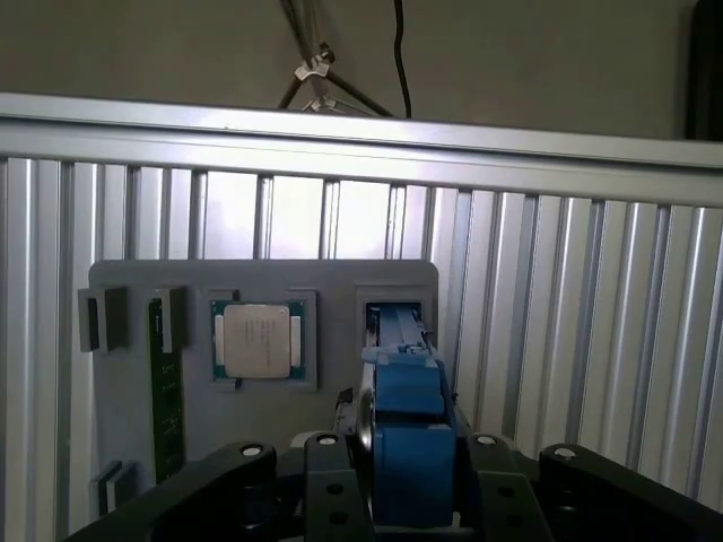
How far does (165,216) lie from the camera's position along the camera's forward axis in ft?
0.892

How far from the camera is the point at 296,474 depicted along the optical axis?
0.366 feet

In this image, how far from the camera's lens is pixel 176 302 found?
254mm

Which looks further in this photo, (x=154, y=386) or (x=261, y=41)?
(x=261, y=41)

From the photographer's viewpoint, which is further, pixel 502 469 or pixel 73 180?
pixel 73 180

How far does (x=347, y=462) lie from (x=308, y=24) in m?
1.174

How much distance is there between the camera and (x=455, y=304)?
0.908ft

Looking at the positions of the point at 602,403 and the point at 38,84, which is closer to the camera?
the point at 602,403

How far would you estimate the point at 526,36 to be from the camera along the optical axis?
1086mm

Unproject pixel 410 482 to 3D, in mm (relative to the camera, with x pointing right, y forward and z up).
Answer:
(13, 120, -55)

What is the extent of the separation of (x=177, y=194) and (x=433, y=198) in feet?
0.510

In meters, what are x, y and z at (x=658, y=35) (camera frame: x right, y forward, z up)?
(0.727, 1.083, 0.592)

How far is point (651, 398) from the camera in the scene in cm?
28.2

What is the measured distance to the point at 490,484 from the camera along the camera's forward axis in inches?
3.85

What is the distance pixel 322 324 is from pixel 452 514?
0.158 m

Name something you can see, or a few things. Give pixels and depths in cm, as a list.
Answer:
- narrow green memory strip (165, 390): 25.7 cm
- square silver processor chip (258, 340): 25.5 cm
- disk (398, 378): 13.5 cm

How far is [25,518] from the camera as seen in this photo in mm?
276

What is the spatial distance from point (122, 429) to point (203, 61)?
1.055 m
